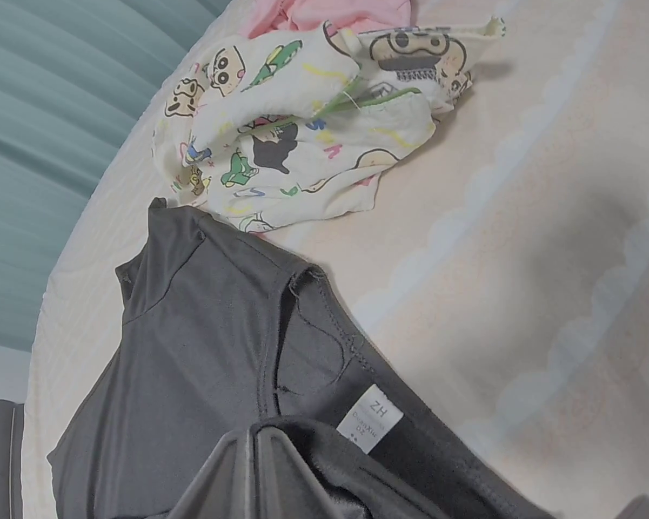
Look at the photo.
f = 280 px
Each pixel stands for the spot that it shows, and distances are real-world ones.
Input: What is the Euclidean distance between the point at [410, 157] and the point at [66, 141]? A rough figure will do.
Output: about 157 cm
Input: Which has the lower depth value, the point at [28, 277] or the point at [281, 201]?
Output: the point at [281, 201]
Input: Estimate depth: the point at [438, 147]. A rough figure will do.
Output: about 16 cm
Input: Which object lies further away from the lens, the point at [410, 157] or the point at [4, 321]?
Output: the point at [4, 321]
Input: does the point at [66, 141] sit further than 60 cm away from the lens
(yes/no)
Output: yes
